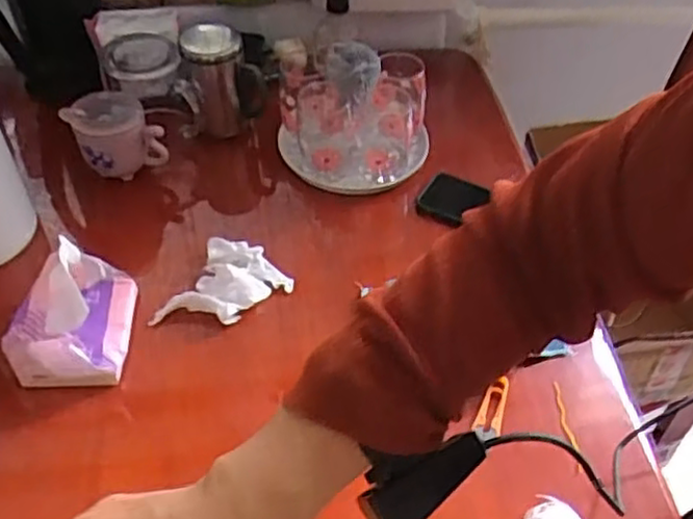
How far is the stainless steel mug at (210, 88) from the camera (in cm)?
94.0
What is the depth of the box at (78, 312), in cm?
70.4
